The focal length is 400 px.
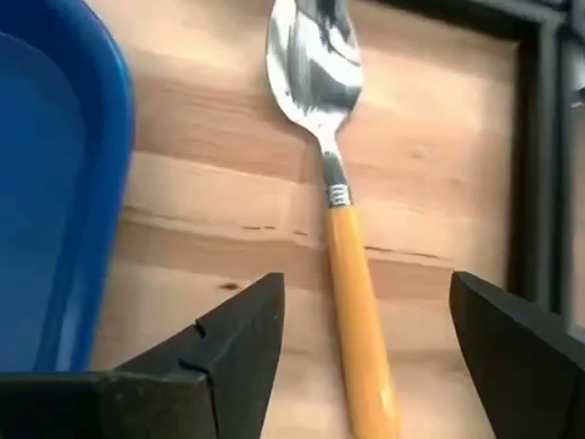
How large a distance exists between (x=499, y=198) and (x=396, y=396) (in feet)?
0.33

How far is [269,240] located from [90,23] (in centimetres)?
10.0

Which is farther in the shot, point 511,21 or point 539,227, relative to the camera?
point 511,21

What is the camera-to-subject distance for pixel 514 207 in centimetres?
17.6

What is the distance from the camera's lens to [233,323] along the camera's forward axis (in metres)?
0.07

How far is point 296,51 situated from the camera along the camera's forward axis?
169 millimetres

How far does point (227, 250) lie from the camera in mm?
159

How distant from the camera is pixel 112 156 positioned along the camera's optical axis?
0.462 ft

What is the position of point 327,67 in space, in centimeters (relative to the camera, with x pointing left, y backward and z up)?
(-1.6, -17.2, 6.7)

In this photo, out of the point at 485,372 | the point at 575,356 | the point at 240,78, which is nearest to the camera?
the point at 575,356

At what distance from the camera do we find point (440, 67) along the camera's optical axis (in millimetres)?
184

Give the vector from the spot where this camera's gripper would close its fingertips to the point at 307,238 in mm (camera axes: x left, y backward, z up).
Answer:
(16, -56, 11)

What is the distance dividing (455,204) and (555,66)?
0.08 meters

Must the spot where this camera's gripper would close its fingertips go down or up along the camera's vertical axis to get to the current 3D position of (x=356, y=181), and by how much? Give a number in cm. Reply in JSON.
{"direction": "up", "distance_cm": 3.5}

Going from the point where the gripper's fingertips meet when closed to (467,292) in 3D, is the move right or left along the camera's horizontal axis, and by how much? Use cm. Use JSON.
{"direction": "right", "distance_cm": 1.9}

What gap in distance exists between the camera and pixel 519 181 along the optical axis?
0.18m

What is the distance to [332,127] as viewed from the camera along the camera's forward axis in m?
0.17

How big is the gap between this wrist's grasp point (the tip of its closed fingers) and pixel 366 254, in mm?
53

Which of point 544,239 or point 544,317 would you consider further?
point 544,239

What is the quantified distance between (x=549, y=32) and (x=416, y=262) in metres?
0.13

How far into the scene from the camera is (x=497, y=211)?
0.17 metres

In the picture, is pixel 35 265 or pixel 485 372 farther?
pixel 35 265

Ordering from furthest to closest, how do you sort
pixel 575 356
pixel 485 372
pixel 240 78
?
pixel 240 78 → pixel 485 372 → pixel 575 356

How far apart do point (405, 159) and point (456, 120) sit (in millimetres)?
34

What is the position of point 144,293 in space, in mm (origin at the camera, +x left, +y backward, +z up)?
(54, -153, -27)

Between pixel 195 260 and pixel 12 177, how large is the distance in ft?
0.23

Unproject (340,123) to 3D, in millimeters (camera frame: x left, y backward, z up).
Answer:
(-22, -172, 42)
